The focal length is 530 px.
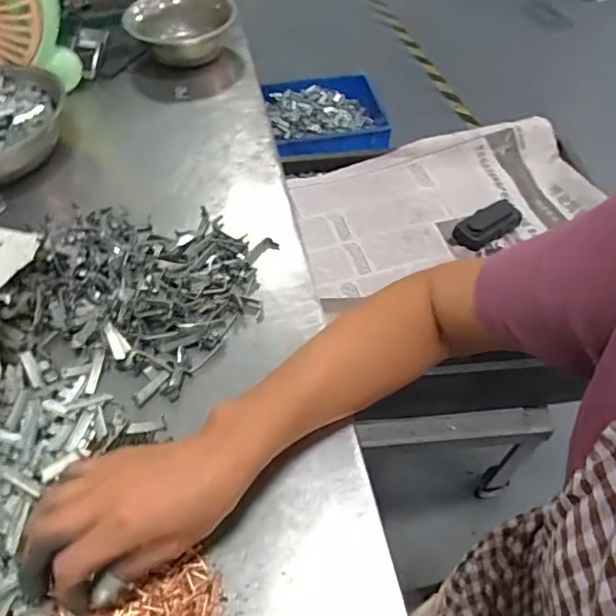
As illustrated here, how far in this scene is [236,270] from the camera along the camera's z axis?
0.473 metres

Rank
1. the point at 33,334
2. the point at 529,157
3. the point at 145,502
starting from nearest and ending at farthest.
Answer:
the point at 145,502
the point at 33,334
the point at 529,157

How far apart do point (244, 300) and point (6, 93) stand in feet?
1.320

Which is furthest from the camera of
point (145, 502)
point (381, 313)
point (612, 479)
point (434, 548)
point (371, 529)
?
point (434, 548)

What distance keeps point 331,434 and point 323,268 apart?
1.302 ft

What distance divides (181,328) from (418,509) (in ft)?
2.670

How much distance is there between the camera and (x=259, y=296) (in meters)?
0.463

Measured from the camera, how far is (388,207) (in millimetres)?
821

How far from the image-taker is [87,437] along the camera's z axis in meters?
0.389

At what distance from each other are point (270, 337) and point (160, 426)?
113mm

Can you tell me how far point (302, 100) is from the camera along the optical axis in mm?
1645

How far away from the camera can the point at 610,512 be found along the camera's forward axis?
0.251 meters

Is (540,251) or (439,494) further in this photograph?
(439,494)

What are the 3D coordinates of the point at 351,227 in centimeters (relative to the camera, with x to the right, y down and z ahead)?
(6.5, -11.9, 78.8)

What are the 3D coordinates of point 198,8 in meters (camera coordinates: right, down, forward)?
(-0.150, -0.409, 0.724)

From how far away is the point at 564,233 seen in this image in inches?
11.54

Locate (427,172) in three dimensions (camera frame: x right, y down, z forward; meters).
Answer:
(0.192, -0.218, 0.850)

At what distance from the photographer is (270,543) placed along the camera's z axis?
13.40 inches

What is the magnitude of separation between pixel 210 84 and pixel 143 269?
0.389 m

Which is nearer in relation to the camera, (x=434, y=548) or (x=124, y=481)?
(x=124, y=481)

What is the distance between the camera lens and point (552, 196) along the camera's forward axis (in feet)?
2.717

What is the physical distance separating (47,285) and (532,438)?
69.1cm

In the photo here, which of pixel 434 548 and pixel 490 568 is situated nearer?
pixel 490 568
